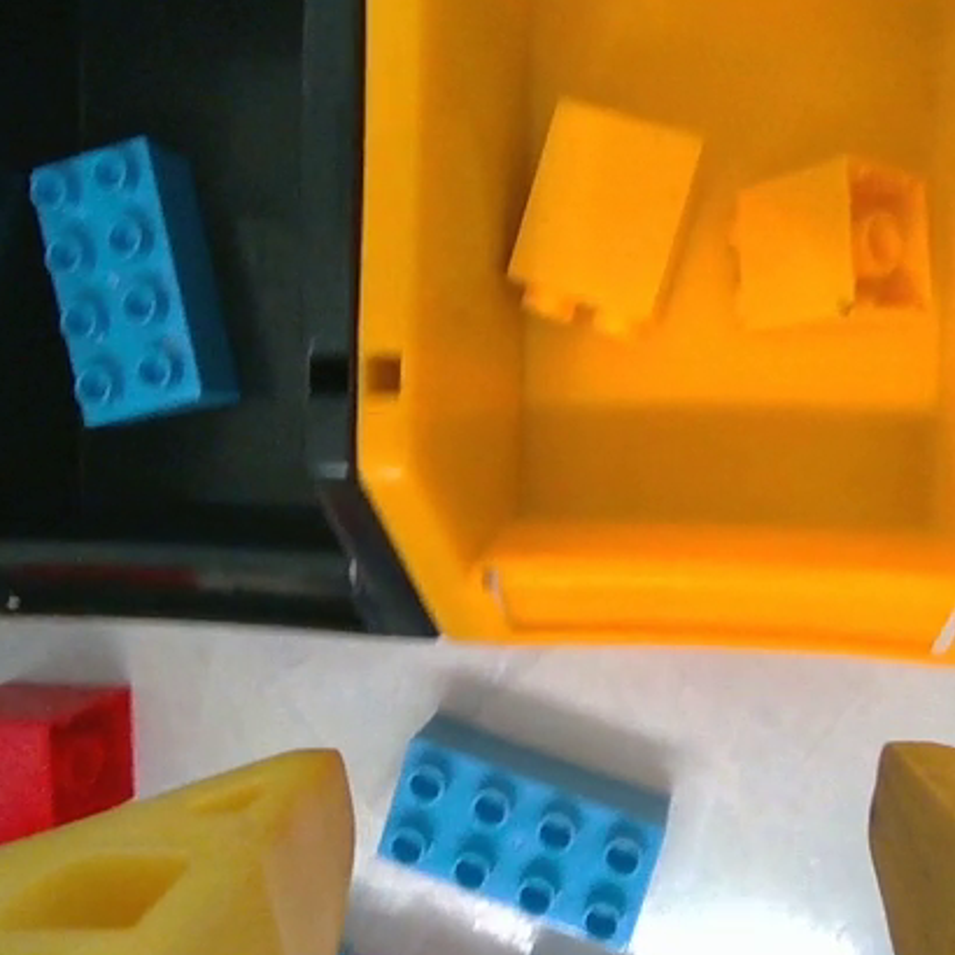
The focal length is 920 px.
How far does the camera sit from the blue brick at <117, 206>? Tell me briefly. About 21.3 centimetres from the camera.
What's the camera depth reading for the yellow-orange bin? Tell me briefly. Maybe 21.3 centimetres.
Report the longest visible dimension of the blue brick at <117, 206>. Tell me briefly. Approximately 6.3 centimetres.
